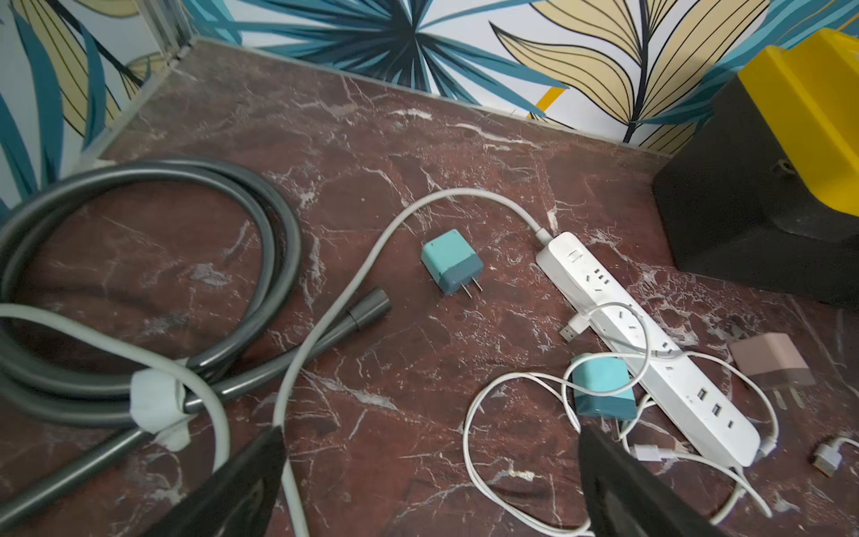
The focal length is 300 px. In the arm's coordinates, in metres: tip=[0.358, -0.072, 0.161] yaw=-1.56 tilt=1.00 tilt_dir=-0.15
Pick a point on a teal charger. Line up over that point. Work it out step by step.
Teal charger: at (601, 375)
Going straight down, the gripper lands at: (381, 444)
Gap right in the image ~ 0.173 m
Gap up in the image ~ 0.045 m
Image right, in the arm's axes = (cos(yaw), sin(yaw)) = (cos(-1.56), sin(-1.56)) = (0.011, -1.000)
Image up, in the arm's axes = (-sin(yaw), cos(yaw)) = (1.000, 0.011)
Move = gap right * image right + gap up * image up = 0.173 * (0.011, -1.000) + 0.045 * (1.000, 0.011) = (0.047, -0.173) m
New position = tip + move = (0.358, -0.072) + (0.047, -0.173) = (0.405, -0.245) m
Length of the move = sqrt(0.047**2 + (-0.173)**2) = 0.179 m
Already lined up (within 0.02 m)? 0.179 >= 0.02, so no
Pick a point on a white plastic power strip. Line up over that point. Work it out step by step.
White plastic power strip: at (720, 431)
Going straight down, the gripper lands at: (381, 444)
Gap right in the image ~ 0.267 m
Gap up in the image ~ 0.006 m
Image right, in the arm's axes = (cos(yaw), sin(yaw)) = (cos(-1.56), sin(-1.56)) = (0.011, -1.000)
Image up, in the arm's axes = (-sin(yaw), cos(yaw)) = (1.000, 0.011)
Move = gap right * image right + gap up * image up = 0.267 * (0.011, -1.000) + 0.006 * (1.000, 0.011) = (0.009, -0.267) m
New position = tip + move = (0.358, -0.072) + (0.009, -0.267) = (0.367, -0.339) m
Length of the move = sqrt(0.009**2 + (-0.267)**2) = 0.267 m
Already lined up (within 0.02 m)? 0.267 >= 0.02, so no
